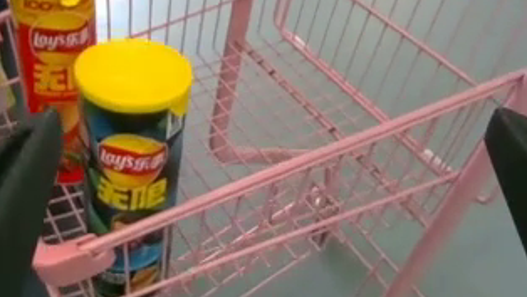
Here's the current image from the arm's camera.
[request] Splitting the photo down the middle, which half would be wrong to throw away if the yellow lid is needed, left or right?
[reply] Left
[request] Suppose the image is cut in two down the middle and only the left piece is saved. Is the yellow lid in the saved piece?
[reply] Yes
